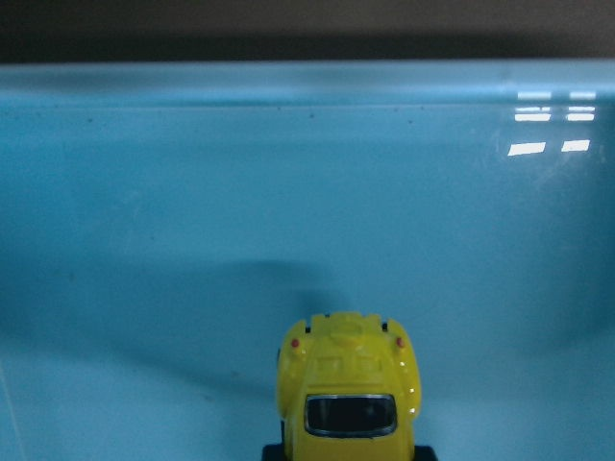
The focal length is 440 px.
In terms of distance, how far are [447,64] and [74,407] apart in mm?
214

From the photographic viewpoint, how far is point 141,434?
0.21m

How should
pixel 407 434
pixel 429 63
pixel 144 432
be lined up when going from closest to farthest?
pixel 407 434 → pixel 429 63 → pixel 144 432

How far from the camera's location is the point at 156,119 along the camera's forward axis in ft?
0.53

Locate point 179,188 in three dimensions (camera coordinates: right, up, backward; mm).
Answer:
(-50, 16, -171)

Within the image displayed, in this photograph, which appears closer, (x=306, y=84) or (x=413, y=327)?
(x=306, y=84)

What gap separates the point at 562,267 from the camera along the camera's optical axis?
182mm

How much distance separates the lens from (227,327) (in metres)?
0.19

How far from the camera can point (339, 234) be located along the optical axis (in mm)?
177

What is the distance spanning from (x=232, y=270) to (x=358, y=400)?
8.1cm

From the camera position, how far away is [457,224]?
0.18 meters

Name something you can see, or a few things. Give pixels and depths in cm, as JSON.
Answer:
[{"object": "car", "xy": [348, 394], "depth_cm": 12.2}]

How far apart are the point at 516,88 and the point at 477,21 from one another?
0.091ft

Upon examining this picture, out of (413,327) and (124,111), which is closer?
(124,111)

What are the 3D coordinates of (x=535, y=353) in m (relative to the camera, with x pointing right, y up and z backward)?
(0.100, -0.055, -0.195)

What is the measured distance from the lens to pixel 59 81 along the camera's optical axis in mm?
159

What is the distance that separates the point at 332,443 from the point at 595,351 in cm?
14.3

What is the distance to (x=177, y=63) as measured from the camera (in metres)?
0.16
